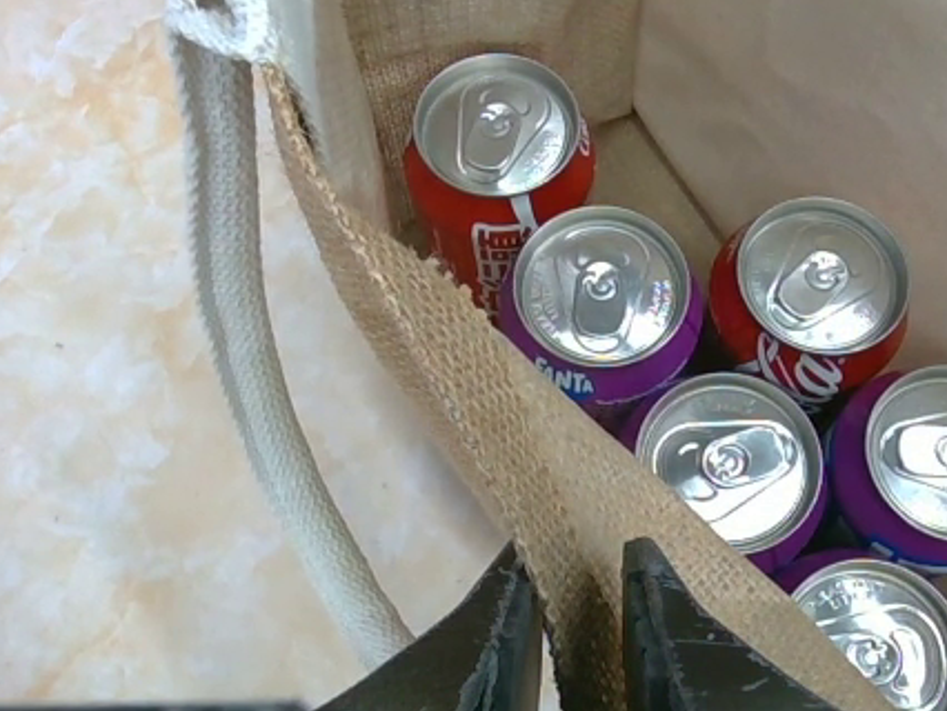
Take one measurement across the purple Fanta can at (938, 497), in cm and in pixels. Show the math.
Physical size ~ 6.1 cm
Opposite edges: (938, 367), (938, 572)
Apparent size = 572 - 367 = 205 px
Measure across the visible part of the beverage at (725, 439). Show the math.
Physical size ~ 5.8 cm
Opposite edges: (671, 388), (816, 525)
Apparent size = sqrt((816 - 671)**2 + (525 - 388)**2) = 199 px
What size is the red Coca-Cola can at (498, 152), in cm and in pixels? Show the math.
Physical size ~ 6.8 cm
Opposite edges: (431, 241), (557, 77)
Apparent size = sqrt((557 - 431)**2 + (241 - 77)**2) = 207 px
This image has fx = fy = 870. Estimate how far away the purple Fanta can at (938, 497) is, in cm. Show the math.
Depth = focal length * physical size / apparent size = 870 * 6.1 / 205 = 25.9 cm
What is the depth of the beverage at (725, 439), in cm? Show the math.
Depth = focal length * physical size / apparent size = 870 * 5.8 / 199 = 25.4 cm
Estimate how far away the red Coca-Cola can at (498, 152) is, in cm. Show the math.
Depth = focal length * physical size / apparent size = 870 * 6.8 / 207 = 28.6 cm
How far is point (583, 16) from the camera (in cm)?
30.5
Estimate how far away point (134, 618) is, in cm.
34.5
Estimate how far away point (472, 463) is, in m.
0.139
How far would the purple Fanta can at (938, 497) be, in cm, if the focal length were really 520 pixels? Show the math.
Depth = focal length * physical size / apparent size = 520 * 6.1 / 205 = 15.5 cm
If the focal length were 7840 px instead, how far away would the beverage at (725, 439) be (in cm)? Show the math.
Depth = focal length * physical size / apparent size = 7840 * 5.8 / 199 = 228.5 cm
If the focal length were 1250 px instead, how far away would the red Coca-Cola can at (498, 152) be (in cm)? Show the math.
Depth = focal length * physical size / apparent size = 1250 * 6.8 / 207 = 41.1 cm
